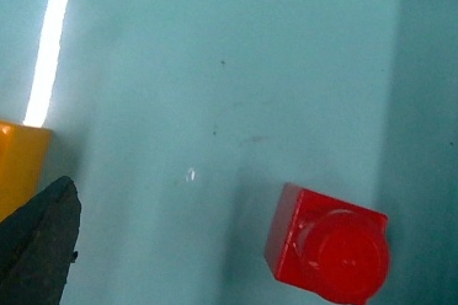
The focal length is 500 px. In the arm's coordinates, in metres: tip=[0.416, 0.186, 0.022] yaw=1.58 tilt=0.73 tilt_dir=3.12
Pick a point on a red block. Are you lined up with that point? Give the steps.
Red block: pixel (330, 245)
Going straight down, the gripper lands at: (251, 193)
Error right in the image ≈ 0.020 m
Error up in the image ≈ -0.014 m
Image right, in the arm's axes = (cos(yaw), sin(yaw)) = (cos(1.58), sin(1.58)) = (-0.009, 1.000)
Image up, in the arm's axes = (-sin(yaw), cos(yaw)) = (-1.000, -0.009)
Move = error right · image right + error up · image up = 0.020 · (-0.009, 1.000) + (-0.014) · (-1.000, -0.009) = (0.014, 0.020) m
Goal = tip + move = (0.416, 0.186) + (0.014, 0.020) = (0.430, 0.206) m
Distance to move = √(0.014² + 0.020²) = 0.024 m
Lined up (within 0.02 m)? 0.024 ≥ 0.02, so no
